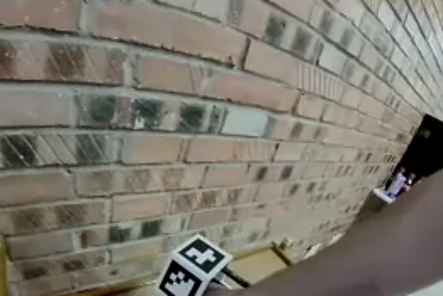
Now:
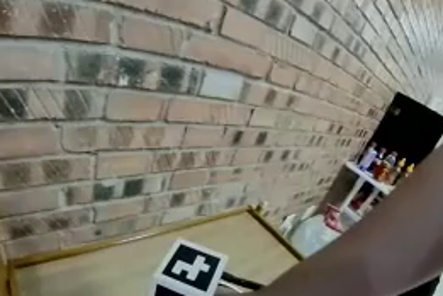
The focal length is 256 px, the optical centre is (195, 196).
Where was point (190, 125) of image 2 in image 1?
[212, 164]
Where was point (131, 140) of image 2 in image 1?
[149, 182]
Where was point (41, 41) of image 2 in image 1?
[49, 85]
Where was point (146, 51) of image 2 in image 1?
[163, 91]
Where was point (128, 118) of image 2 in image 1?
[145, 161]
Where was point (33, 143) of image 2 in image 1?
[44, 189]
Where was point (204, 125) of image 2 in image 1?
[226, 163]
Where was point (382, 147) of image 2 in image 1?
[411, 172]
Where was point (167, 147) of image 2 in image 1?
[186, 187]
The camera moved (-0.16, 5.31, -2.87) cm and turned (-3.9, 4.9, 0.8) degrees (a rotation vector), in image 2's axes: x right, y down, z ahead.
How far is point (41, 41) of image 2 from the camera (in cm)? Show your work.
Same point in image 1: (49, 85)
Lens distortion: too large to triangulate
Depth ~ 28.2 cm
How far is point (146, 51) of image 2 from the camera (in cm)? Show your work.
Same point in image 1: (163, 91)
Lens distortion: too large to triangulate
Depth ~ 37.7 cm
